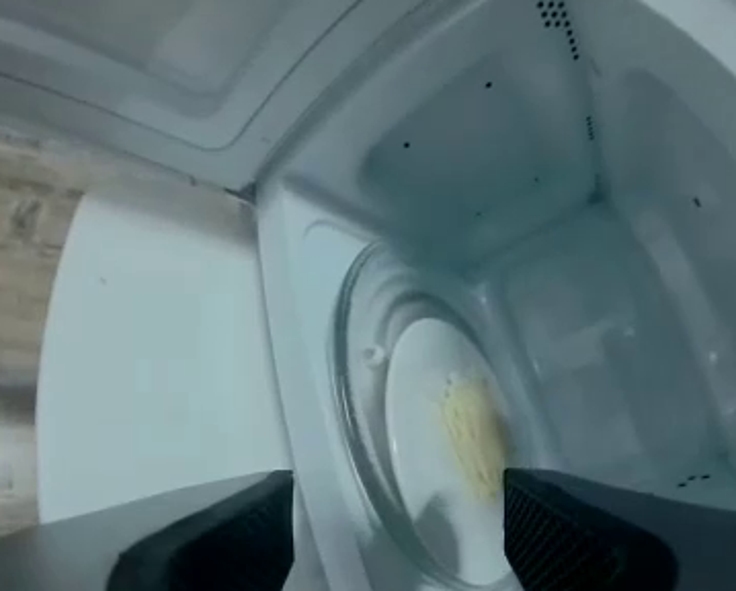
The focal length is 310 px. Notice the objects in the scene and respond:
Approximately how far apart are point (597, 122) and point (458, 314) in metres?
0.19

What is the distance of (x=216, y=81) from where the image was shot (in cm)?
12.0

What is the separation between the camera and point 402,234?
0.805ft

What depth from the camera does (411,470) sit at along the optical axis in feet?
0.41

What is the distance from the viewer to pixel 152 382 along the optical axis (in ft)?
0.39

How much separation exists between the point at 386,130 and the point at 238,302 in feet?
0.41

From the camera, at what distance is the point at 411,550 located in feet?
0.36

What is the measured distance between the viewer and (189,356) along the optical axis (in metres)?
0.14

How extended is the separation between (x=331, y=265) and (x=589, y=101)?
0.655ft

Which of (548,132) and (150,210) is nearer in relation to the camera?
(150,210)

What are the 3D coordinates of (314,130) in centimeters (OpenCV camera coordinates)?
(-2.8, -8.4, 14.9)

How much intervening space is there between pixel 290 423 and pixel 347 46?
0.557 ft

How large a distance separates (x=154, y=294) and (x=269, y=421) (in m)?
0.08

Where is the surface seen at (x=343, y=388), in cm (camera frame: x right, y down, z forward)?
(-1.1, 4.1, 13.1)

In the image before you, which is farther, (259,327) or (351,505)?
(259,327)

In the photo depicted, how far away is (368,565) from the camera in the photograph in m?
0.10

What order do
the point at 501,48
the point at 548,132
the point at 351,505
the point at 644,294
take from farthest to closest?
1. the point at 644,294
2. the point at 548,132
3. the point at 501,48
4. the point at 351,505

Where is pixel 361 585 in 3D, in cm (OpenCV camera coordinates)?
(-0.5, 11.5, 9.4)

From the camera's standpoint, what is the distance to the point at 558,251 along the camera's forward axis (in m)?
0.28

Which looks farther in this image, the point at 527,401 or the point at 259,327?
the point at 527,401

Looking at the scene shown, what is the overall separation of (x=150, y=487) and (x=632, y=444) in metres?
0.36

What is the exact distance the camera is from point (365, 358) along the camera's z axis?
147 millimetres

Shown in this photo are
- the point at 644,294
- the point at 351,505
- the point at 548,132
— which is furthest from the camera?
the point at 644,294
